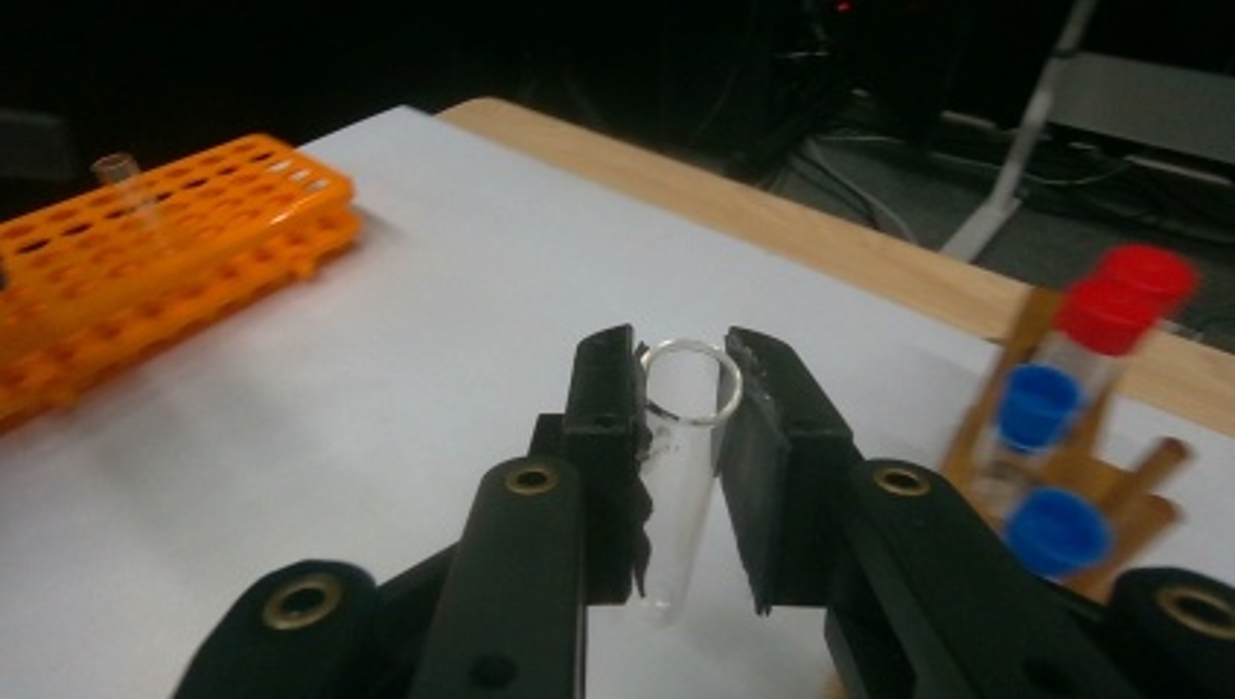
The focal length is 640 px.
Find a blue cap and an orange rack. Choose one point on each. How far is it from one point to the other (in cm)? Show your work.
Blue cap: pixel (1041, 403), depth ≈ 14.9 cm
Orange rack: pixel (147, 254), depth ≈ 34.4 cm
Gap across the image ≈ 36.3 cm
Depth gap = 34.4 - 14.9 = 19.5 cm
Distance = √(gap across the image² + depth gap²) = √(36.3² + 19.5²) = 41.2 cm
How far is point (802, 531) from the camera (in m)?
0.077
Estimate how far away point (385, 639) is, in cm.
6.1
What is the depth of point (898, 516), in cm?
6.4
